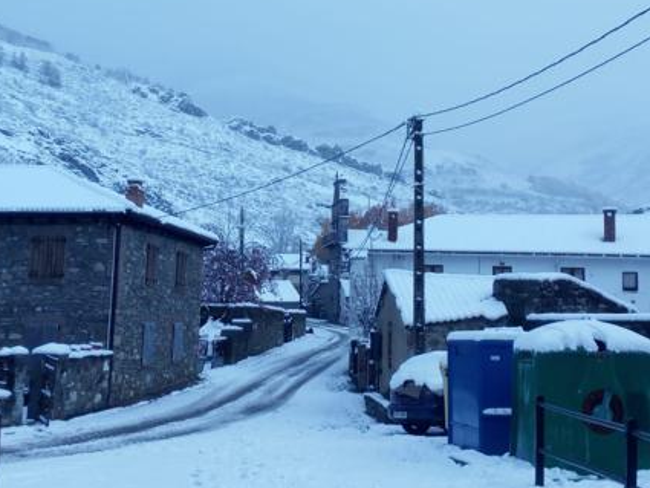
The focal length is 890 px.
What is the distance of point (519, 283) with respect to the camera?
78.1 feet

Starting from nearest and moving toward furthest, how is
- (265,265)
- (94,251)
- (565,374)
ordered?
(565,374), (94,251), (265,265)

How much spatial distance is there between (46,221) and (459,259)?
3066cm

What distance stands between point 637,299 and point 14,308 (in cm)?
3445

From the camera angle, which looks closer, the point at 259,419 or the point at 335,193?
the point at 259,419

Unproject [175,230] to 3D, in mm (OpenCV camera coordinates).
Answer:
(-4683, -431, 27868)

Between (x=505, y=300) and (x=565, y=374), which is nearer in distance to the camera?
(x=565, y=374)

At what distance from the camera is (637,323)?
16922mm

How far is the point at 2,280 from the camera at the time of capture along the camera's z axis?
24038 mm

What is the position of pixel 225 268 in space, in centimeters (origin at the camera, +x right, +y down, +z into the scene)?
(-595, 146, 5349)

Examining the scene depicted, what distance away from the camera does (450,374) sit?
13202 millimetres

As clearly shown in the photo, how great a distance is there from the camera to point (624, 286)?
47976 mm

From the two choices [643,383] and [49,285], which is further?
[49,285]

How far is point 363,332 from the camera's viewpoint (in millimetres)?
48096

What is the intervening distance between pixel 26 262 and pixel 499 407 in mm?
15892

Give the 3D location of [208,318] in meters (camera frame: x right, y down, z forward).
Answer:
(-5.61, 3.61, 43.13)

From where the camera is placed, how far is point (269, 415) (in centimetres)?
2235

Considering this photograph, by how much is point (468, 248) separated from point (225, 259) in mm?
14764

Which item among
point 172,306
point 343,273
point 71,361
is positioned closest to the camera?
point 71,361

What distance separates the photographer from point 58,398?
19414mm

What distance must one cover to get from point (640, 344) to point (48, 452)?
9671 millimetres

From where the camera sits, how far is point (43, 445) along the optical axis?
52.0ft

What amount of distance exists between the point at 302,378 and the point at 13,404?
1643 centimetres
